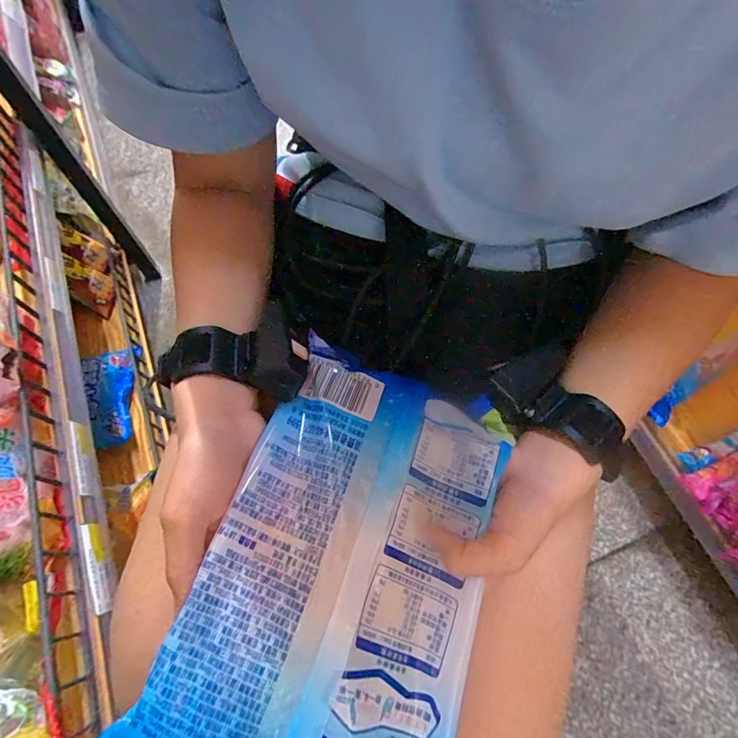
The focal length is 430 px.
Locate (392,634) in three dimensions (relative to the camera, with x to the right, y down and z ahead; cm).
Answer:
(1.3, 14.5, 23.4)

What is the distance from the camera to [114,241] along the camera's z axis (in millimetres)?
851

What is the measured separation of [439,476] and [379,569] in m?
0.066

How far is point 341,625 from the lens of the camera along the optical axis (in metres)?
0.220

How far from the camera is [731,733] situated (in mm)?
640

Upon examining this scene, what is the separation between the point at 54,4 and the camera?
44.67 inches

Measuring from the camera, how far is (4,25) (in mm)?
698

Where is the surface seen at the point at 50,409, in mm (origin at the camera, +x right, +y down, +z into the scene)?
(-321, 41, 430)

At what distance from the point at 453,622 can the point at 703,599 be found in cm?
73.3

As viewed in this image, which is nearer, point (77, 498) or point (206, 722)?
point (206, 722)

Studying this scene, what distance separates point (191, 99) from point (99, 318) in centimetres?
59.6

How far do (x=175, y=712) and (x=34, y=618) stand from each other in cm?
19.9

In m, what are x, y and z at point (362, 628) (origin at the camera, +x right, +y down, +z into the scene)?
(-0.003, 0.137, 0.225)

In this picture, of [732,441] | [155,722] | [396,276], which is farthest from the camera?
[732,441]

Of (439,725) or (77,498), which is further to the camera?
(77,498)

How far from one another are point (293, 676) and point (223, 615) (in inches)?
1.81

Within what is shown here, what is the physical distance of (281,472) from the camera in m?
0.258

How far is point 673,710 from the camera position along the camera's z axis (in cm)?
65.2

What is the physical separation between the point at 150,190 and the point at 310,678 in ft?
3.883

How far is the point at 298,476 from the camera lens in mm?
258

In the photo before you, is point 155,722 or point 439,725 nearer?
point 155,722

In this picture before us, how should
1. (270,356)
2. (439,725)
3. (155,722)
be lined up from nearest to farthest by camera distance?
(155,722)
(439,725)
(270,356)

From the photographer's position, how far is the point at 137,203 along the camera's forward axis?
3.491 feet
